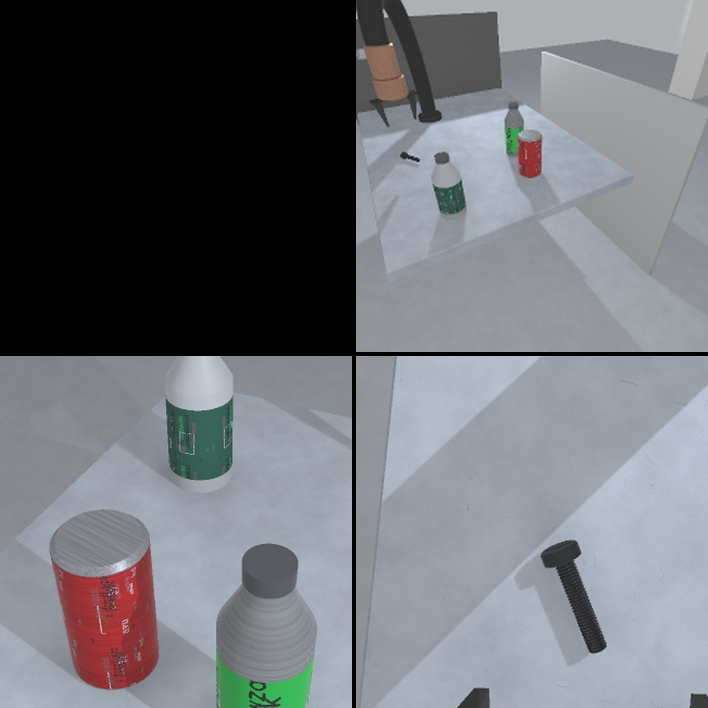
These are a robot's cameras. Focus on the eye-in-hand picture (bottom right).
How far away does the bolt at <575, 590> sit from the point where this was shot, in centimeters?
Approximately 27.9 cm
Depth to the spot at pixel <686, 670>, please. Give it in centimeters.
Approximately 30.0 cm
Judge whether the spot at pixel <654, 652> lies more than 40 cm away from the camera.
Nope
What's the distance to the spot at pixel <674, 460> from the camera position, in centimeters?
Approximately 27.3 cm
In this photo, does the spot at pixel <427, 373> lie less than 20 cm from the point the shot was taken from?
Nope
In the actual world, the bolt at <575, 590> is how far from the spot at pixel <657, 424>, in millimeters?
Approximately 105 mm
